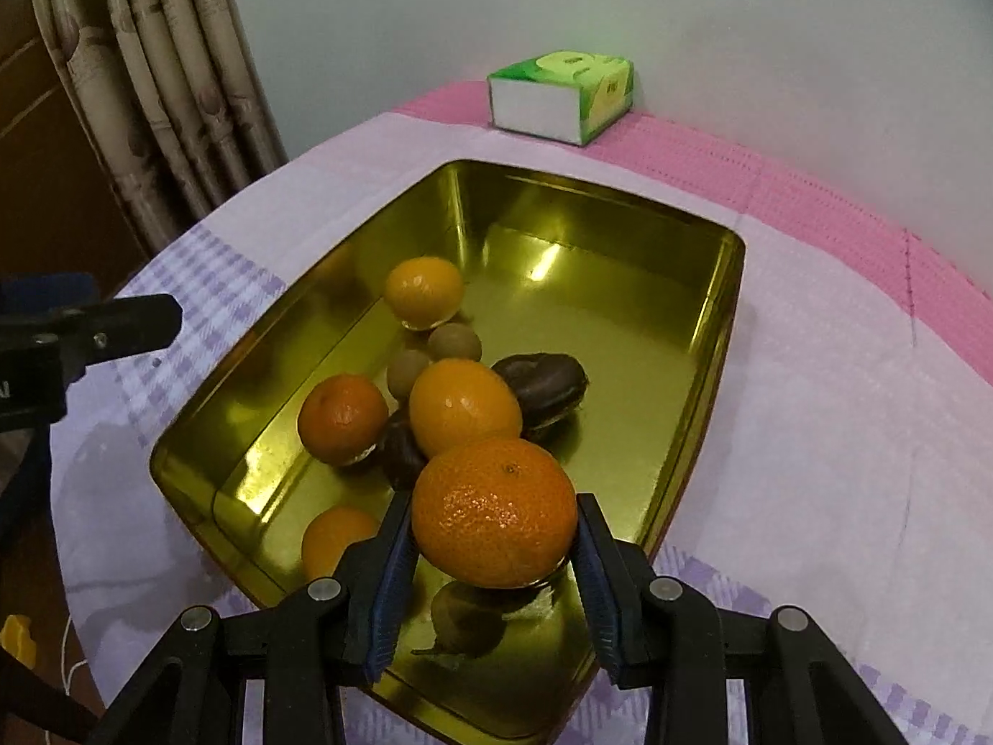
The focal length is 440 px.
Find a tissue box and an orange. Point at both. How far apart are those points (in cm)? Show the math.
Tissue box: pixel (566, 96), depth: about 30.1 cm
Orange: pixel (494, 505), depth: about 9.6 cm
Offset in the image plane: about 27.4 cm
Depth offset = 30.1 - 9.6 = 20.5 cm
Total distance = sqrt(offset in the image plane^2 + depth offset^2) = sqrt(27.4^2 + 20.5^2) = 34.2 cm
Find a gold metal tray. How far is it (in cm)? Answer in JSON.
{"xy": [622, 281], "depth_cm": 22.7}
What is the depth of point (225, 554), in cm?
12.6
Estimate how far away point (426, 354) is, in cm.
18.9
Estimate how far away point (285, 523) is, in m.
0.167
